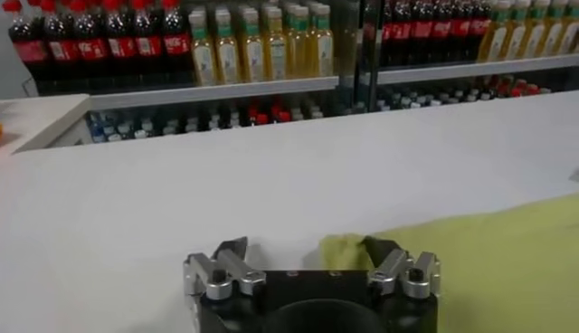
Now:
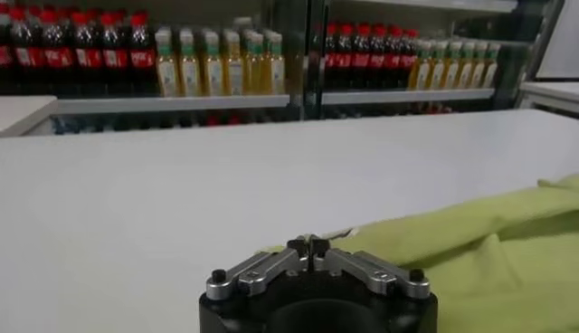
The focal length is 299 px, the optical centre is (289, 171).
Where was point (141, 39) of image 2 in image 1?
[174, 22]
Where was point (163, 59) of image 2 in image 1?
[198, 43]
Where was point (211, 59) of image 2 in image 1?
[250, 39]
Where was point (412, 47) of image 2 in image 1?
[485, 9]
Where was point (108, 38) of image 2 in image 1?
[140, 24]
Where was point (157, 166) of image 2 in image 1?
[200, 187]
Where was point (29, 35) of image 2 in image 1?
[61, 27]
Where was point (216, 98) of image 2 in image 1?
[257, 83]
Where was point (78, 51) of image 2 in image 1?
[110, 40]
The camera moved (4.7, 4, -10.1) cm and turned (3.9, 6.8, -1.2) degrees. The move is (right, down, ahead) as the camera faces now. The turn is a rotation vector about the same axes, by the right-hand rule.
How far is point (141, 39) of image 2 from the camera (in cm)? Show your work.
Same point in image 1: (174, 22)
Lens distortion: small
Corrected for the turn = (174, 22) rotated by (-3.9, -6.8, 1.2) degrees = (139, 37)
Disparity in x = 139 - 141 = -2 px, too small to triangulate
Depth: about 87.7 cm
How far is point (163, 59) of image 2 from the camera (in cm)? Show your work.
Same point in image 1: (198, 43)
Lens distortion: small
Corrected for the turn = (198, 43) rotated by (-3.9, -6.8, 1.2) degrees = (163, 59)
Disparity in x = 163 - 163 = 0 px, too small to triangulate
Depth: about 91.4 cm
